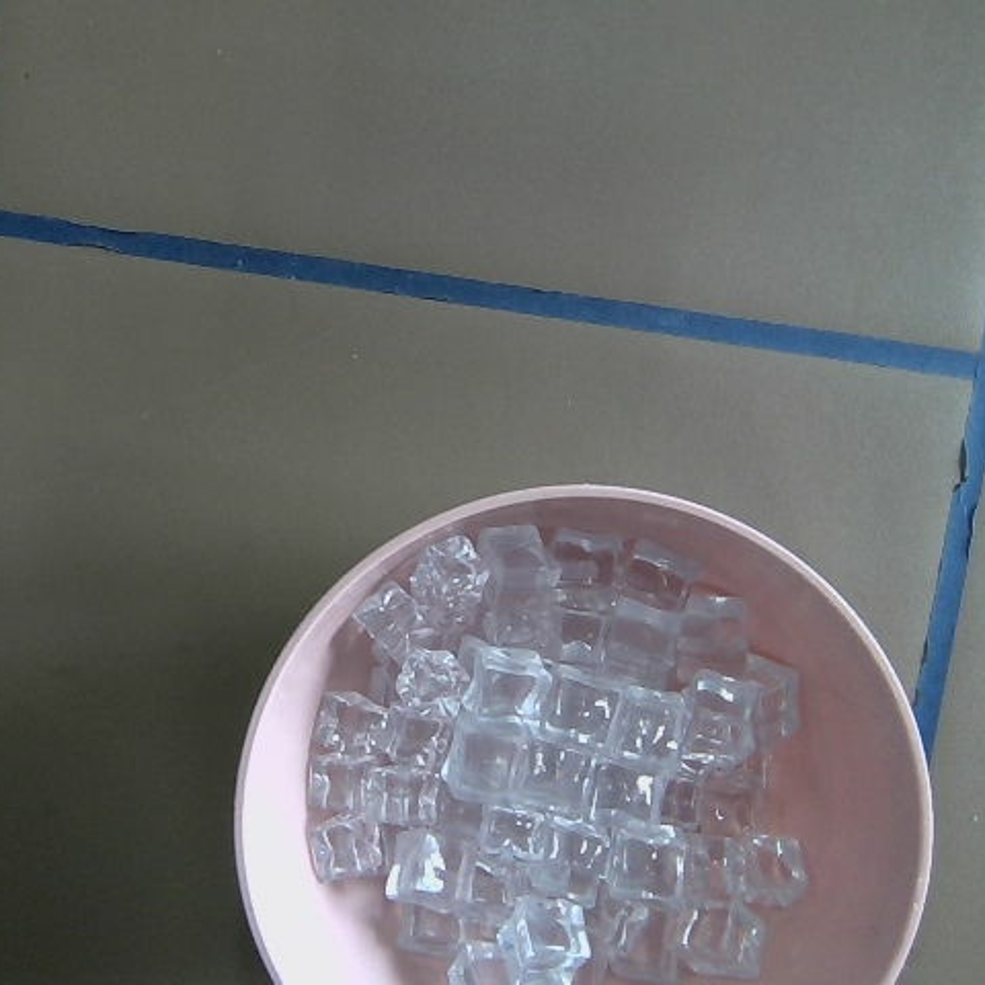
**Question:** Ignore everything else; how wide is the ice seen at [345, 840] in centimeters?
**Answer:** 2.3 cm.

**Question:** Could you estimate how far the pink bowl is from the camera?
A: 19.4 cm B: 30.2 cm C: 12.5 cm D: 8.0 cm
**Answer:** B

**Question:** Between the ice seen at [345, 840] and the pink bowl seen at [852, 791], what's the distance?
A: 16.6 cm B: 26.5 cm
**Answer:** A

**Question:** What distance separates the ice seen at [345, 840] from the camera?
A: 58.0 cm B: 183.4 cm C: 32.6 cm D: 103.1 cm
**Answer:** C

